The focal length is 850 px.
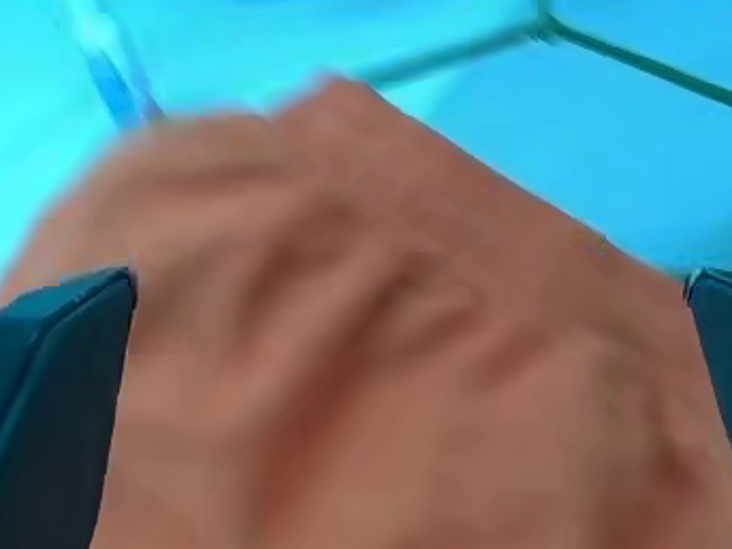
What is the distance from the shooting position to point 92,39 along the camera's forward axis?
0.672m

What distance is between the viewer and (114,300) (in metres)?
0.098

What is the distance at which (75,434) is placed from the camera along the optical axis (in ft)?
0.269

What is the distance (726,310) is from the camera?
0.335 feet

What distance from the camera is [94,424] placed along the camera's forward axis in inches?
3.50

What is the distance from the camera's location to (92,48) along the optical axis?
0.677m

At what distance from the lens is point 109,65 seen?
0.678 metres
